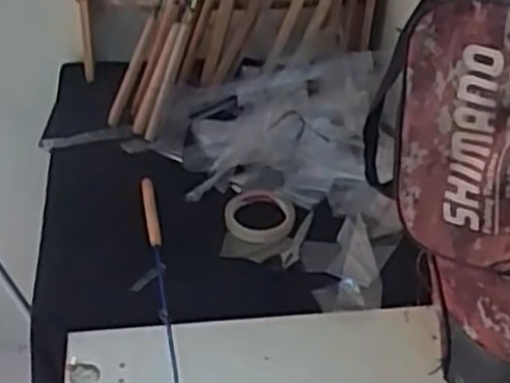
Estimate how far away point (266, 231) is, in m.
1.085
